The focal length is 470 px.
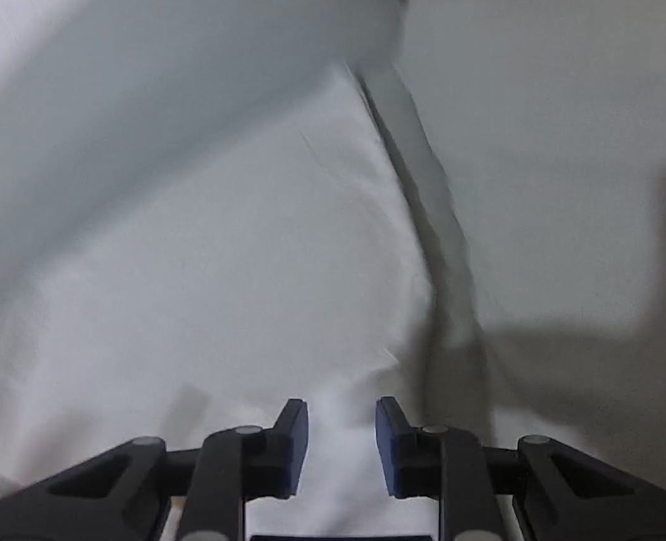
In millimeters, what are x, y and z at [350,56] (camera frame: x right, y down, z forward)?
(15, -197, 397)

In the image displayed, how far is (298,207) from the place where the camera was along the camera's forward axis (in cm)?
30.3

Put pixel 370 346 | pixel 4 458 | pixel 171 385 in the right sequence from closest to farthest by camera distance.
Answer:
pixel 370 346 → pixel 171 385 → pixel 4 458

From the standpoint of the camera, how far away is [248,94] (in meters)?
0.422

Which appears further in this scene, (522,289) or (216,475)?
(522,289)

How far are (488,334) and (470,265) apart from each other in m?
0.039

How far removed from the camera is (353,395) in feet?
0.620

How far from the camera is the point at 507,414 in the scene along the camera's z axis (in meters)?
0.156

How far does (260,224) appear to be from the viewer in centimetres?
31.0

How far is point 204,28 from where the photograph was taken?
396mm

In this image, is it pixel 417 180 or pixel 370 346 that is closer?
pixel 370 346

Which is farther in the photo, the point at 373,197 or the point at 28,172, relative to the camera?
the point at 28,172

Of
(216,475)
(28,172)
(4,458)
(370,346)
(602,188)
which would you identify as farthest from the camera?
(28,172)

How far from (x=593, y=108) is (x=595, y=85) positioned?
14 mm

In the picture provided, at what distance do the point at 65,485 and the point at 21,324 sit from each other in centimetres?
47.8

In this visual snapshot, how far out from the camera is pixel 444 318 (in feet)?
0.686

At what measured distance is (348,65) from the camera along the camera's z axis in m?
0.401

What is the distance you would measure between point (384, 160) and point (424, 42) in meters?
0.096

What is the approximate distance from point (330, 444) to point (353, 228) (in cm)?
13.3

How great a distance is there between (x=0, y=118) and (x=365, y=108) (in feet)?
1.527

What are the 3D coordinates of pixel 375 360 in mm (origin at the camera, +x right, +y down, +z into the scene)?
(18, 39, 198)

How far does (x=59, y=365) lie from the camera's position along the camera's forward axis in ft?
1.112

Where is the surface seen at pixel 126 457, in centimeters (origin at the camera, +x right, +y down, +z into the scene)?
(-4.1, 3.6, 7.9)
